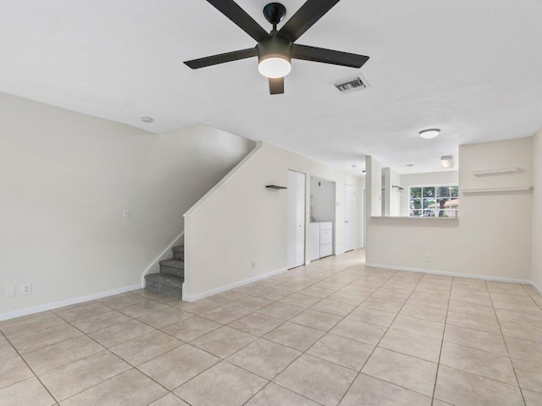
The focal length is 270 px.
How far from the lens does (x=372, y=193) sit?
5887mm

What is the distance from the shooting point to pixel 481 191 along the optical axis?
4673mm

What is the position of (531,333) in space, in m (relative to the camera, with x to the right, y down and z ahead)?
(2.59, 1.30, 2.61)

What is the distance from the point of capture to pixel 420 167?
722 cm

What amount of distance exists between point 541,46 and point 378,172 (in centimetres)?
446

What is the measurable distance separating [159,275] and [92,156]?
1960 mm

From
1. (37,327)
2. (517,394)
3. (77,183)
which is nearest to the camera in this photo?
(517,394)

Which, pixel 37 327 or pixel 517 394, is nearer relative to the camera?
pixel 517 394

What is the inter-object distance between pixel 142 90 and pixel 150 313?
252 cm

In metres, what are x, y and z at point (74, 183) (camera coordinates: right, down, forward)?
(-2.51, -0.25, 3.53)

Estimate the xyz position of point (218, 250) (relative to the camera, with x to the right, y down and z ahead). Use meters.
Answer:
(-0.77, 0.71, 4.04)

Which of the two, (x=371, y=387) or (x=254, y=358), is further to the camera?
(x=254, y=358)

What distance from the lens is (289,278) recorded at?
4872 millimetres

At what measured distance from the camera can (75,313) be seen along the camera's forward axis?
323 centimetres

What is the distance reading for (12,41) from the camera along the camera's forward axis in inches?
81.1

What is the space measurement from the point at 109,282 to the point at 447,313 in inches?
175

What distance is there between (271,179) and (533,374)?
4.02 meters

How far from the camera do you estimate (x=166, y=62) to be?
7.61 feet

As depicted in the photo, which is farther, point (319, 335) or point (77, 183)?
point (77, 183)

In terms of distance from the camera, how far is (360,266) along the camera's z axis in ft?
19.1

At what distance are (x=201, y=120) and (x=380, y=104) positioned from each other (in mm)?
2334

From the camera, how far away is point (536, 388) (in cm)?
180

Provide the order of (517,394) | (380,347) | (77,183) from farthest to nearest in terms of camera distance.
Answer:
(77,183) > (380,347) > (517,394)
